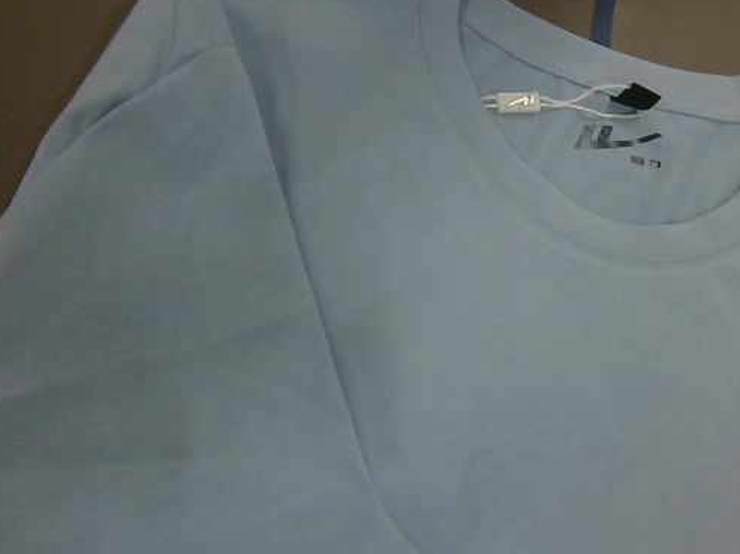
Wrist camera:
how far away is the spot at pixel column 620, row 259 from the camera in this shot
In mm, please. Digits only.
270
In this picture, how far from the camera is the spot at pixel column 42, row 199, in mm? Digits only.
222
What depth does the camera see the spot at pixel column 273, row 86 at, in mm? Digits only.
251
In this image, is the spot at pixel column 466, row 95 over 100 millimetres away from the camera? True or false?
True
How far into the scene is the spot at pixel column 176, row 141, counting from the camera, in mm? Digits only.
237
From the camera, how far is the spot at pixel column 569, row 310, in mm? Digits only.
259
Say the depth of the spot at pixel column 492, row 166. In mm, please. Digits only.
266
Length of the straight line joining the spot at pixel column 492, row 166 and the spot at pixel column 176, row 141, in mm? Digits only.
116
